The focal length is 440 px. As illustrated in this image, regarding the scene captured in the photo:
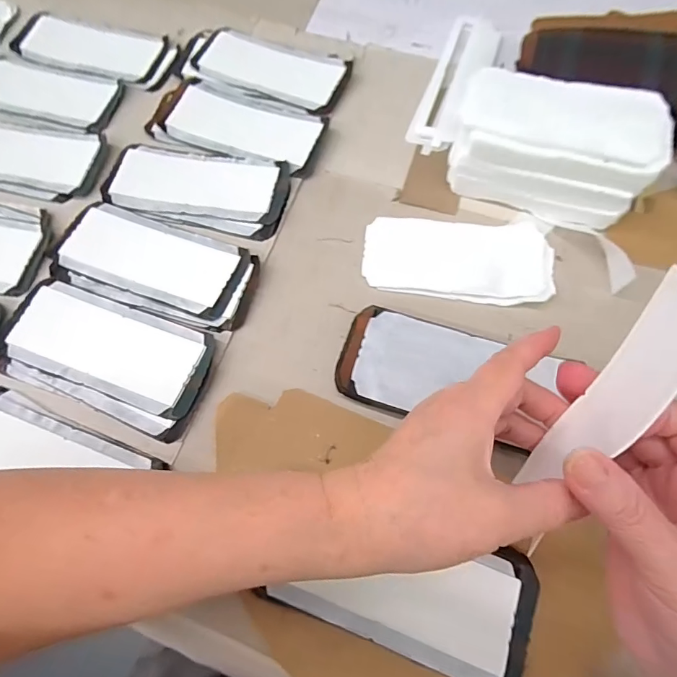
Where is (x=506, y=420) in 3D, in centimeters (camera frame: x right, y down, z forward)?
(9.4, 4.6, 24.3)

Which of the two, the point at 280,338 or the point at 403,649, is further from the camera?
the point at 280,338

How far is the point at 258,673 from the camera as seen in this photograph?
25.8 cm

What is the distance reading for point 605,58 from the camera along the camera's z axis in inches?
14.72

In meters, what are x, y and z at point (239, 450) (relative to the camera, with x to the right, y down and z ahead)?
(-0.070, 0.080, 0.311)

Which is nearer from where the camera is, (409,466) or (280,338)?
(409,466)

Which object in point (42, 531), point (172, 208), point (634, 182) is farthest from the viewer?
point (172, 208)

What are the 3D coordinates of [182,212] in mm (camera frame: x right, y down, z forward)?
(-140, -114, 392)

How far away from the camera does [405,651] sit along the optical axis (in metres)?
0.25

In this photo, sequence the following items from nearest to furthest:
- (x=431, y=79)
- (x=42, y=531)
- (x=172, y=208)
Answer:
(x=42, y=531) → (x=172, y=208) → (x=431, y=79)

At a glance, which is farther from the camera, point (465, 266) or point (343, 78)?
point (343, 78)

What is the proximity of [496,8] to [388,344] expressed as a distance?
0.44 m

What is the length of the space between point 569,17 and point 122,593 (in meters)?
0.64

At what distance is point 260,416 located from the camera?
1.049ft

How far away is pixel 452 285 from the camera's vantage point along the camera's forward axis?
35.5cm

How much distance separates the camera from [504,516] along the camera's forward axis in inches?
7.01

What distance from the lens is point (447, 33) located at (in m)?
0.48

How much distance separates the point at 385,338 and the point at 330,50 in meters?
0.35

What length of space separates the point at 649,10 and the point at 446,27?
0.22 meters

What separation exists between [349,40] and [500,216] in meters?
0.28

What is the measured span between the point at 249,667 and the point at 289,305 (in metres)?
0.24

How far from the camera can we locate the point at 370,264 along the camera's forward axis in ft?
1.20

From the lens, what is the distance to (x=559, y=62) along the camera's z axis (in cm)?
37.8
